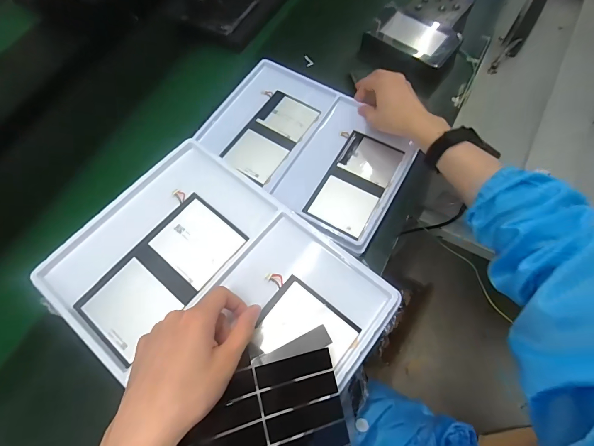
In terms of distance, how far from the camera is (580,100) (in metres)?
0.636

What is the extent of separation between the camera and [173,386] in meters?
0.234

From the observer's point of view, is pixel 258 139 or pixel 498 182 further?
pixel 258 139

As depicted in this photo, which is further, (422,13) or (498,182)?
(422,13)

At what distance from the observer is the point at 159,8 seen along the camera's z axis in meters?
0.725

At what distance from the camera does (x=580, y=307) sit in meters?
0.262

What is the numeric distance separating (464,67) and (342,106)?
27.3cm

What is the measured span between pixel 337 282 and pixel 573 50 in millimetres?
767

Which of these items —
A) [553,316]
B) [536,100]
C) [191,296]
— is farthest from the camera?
[536,100]

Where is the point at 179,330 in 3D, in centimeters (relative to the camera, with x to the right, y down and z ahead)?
(-9.3, 8.5, 26.0)

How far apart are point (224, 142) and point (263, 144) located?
0.063 m

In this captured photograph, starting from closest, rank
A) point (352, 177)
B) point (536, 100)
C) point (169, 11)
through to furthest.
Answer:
point (352, 177)
point (536, 100)
point (169, 11)

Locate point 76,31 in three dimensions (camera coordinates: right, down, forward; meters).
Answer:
(-0.478, -0.416, 0.712)

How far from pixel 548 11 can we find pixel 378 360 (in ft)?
3.203

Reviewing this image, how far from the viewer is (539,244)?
32.9cm

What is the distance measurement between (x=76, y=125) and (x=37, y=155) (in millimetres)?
99

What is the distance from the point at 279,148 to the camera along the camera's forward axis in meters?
0.535

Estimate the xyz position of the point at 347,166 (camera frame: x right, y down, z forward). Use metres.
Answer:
(0.080, -0.089, 0.522)

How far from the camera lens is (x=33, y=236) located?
0.557 metres

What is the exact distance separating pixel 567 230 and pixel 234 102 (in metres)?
0.495

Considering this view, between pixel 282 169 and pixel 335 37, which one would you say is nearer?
pixel 282 169

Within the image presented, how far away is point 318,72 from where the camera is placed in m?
0.658

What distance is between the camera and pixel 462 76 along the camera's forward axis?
2.066ft
